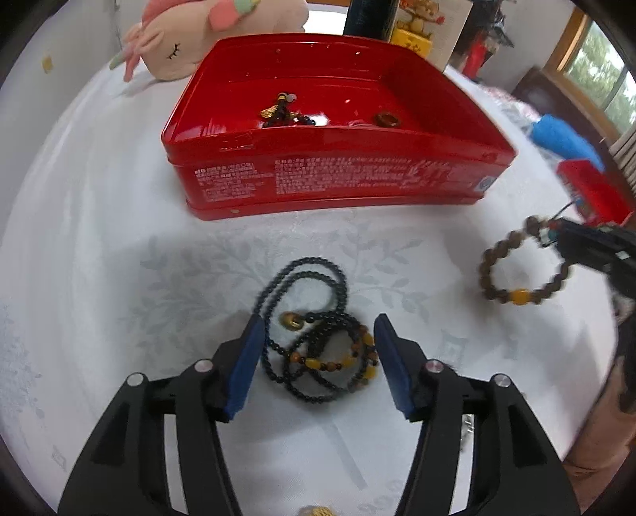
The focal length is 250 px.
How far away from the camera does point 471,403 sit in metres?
0.061

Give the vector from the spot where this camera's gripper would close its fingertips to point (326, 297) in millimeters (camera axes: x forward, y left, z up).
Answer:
(9, -5, 14)

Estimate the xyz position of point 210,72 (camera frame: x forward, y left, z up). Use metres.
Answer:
(0.168, 0.106, 0.184)

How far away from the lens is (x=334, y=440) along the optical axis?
0.350ft

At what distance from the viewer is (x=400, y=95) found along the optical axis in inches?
10.14

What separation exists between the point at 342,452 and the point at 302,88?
34.3 cm

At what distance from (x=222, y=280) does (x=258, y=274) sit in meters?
0.023

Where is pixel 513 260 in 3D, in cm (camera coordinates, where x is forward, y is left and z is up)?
(17.1, -17.7, 0.0)

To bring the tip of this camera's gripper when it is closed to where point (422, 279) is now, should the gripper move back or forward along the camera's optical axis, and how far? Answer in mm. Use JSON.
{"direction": "forward", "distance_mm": 22}

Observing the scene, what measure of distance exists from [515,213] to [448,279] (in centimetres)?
14.5

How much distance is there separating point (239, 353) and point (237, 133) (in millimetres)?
95

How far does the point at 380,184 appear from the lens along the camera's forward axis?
149 mm

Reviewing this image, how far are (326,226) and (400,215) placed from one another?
5.8cm

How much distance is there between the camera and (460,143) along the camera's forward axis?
119mm

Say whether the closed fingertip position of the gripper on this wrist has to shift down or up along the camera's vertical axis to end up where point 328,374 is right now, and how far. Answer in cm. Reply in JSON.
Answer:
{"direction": "down", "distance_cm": 2.6}

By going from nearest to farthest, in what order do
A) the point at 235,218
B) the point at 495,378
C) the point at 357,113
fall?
the point at 495,378 → the point at 235,218 → the point at 357,113

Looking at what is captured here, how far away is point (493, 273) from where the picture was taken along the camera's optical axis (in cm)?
16.2

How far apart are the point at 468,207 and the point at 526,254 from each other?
82mm

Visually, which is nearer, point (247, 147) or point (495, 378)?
point (495, 378)

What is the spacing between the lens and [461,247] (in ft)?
0.550

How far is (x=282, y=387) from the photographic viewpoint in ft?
0.382

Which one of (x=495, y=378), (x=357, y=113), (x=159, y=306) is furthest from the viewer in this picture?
(x=357, y=113)

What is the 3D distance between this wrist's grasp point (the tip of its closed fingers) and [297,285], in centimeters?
2.6

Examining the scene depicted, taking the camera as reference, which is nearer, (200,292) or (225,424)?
(225,424)

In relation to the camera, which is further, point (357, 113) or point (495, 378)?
point (357, 113)

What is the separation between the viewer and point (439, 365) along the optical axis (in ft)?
0.242

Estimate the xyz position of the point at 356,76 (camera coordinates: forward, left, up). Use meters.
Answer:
(0.261, -0.051, 0.253)
